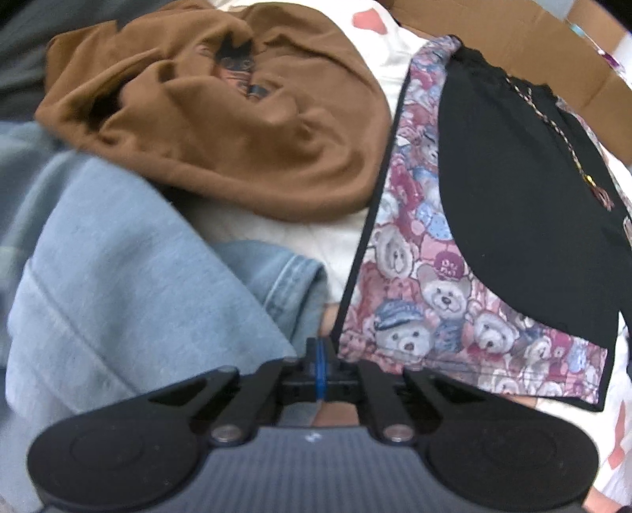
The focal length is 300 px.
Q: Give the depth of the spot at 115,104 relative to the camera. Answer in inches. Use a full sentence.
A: The spot at 115,104 appears at a camera distance of 5.1 inches.
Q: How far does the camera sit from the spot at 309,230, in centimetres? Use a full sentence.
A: In camera coordinates, the spot at 309,230 has a depth of 19.2 centimetres.
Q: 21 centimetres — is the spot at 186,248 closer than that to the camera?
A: yes
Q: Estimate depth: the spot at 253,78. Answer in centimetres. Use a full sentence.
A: The spot at 253,78 has a depth from the camera of 19.4 centimetres.
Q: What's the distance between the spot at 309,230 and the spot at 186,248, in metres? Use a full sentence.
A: In the real scene, the spot at 309,230 and the spot at 186,248 are separated by 0.091 metres, point to point.
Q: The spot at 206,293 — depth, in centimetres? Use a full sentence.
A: The distance between the lens and the spot at 206,293 is 12.1 centimetres.
